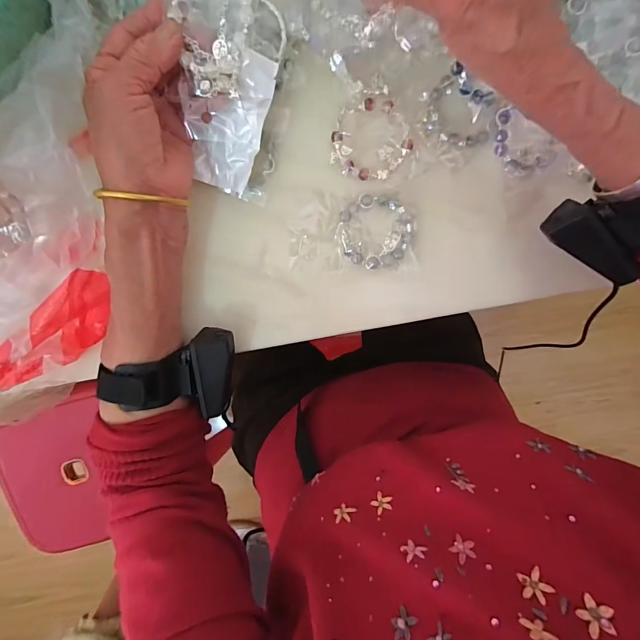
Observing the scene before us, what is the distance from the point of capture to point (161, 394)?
267 millimetres

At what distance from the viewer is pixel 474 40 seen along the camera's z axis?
0.195m

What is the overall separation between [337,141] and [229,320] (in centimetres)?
17.1

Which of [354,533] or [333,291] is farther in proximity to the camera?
[333,291]

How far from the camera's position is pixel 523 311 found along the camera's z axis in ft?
4.022

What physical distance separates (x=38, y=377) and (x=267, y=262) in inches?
8.27

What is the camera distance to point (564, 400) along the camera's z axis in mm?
1213

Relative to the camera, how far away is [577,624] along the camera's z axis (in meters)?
0.164

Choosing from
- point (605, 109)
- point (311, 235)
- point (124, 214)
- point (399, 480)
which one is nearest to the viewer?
point (605, 109)

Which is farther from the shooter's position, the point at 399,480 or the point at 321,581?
the point at 399,480

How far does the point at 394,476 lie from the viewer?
0.274 m

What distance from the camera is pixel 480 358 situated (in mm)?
575

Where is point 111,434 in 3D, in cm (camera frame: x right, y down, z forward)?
(-14.7, 8.1, 25.8)

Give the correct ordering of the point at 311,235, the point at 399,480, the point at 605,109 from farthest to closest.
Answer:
the point at 311,235 → the point at 399,480 → the point at 605,109

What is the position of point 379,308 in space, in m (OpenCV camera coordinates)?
(0.051, -0.010, 0.315)

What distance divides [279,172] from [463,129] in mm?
150

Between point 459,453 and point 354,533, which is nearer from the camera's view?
point 354,533

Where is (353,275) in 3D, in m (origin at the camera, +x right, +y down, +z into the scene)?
(0.028, -0.037, 0.307)

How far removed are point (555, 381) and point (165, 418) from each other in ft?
4.315

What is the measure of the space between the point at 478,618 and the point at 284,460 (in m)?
0.269

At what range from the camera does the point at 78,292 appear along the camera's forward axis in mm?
277

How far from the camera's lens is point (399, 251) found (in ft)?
0.990

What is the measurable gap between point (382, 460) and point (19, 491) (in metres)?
0.751
